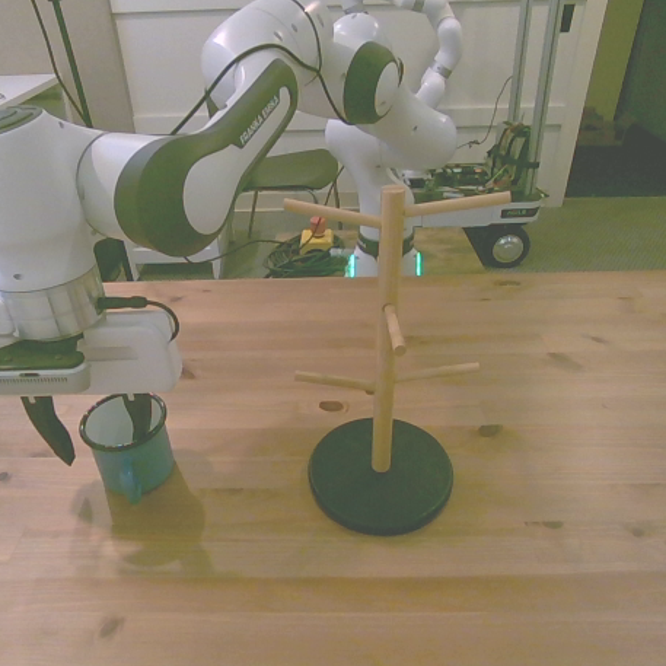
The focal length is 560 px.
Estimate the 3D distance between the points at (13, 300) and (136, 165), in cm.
15.1
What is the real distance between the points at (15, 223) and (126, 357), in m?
0.149
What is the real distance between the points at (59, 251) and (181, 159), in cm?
12.5
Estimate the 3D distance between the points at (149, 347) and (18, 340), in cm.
11.8
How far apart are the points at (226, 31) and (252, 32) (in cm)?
3.0
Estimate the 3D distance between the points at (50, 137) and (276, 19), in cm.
30.4
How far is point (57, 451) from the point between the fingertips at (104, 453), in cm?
4.6
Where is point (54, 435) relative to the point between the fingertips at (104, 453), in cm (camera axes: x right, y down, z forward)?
-4.3, -2.5, -2.2
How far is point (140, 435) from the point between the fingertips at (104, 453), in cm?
6.3
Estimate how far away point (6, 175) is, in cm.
41.4
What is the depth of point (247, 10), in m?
0.611
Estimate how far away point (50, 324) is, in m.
0.474
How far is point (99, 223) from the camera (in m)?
0.492
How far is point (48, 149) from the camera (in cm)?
43.1
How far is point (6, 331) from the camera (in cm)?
48.3
